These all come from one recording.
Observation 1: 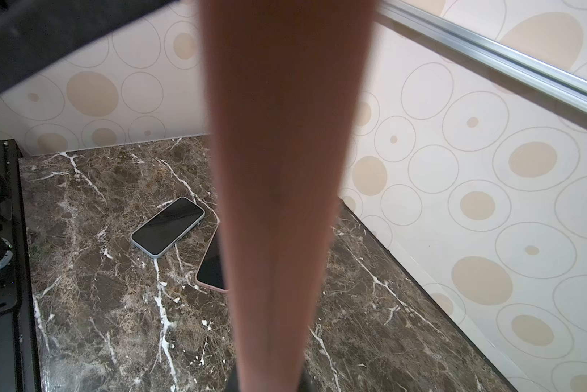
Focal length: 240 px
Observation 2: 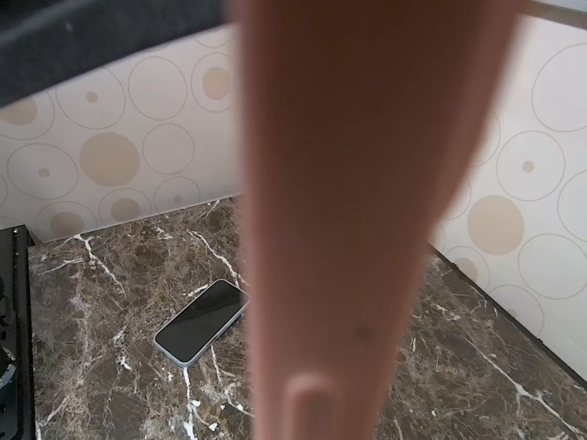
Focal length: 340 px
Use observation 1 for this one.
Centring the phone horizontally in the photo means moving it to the right.
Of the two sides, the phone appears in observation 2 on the left.
